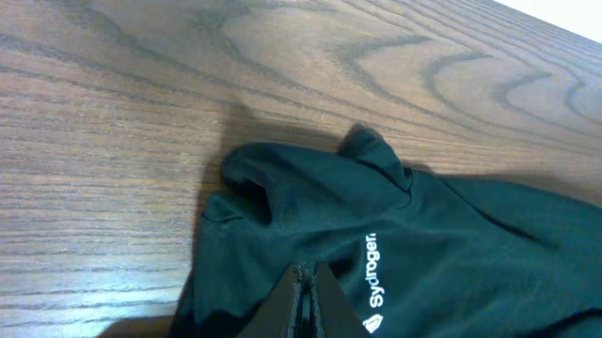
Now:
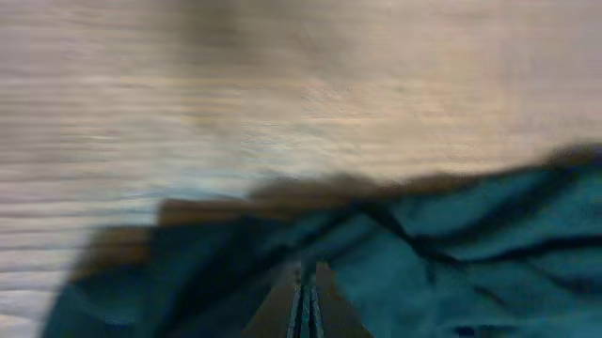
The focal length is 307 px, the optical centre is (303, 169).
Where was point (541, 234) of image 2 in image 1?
[473, 319]
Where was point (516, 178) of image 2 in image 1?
[455, 273]
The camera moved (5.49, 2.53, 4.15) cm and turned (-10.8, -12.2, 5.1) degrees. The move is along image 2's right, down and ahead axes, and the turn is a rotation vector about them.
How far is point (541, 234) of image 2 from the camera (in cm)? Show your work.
Same point in image 1: (473, 319)
Lens distortion: small
Without the rotation = (473, 319) rotated by (10.8, 12.2, -5.1) degrees = (566, 250)
Parallax in x = 566 - 541 = 25 px
Pixels from centre = 566 - 303 = 263 px
Depth = (focal length * move right - pixels from centre * move ahead) / parallax = (307 * 5.49 - 263 * 4.15) / 25 = (1685.43 - 1091.45) / 25 = 593.98 / 25 = 23.8 cm
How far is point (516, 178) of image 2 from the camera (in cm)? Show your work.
Same point in image 1: (455, 273)
Lens distortion: small
Without the rotation = (455, 273) rotated by (10.8, 12.2, -5.1) degrees = (545, 204)
Parallax in x = 545 - 516 = 29 px
Pixels from centre = 545 - 303 = 242 px
Depth = (focal length * move right - pixels from centre * move ahead) / parallax = (307 * 5.49 - 242 * 4.15) / 29 = (1685.43 - 1004.3) / 29 = 681.13 / 29 = 23.5 cm
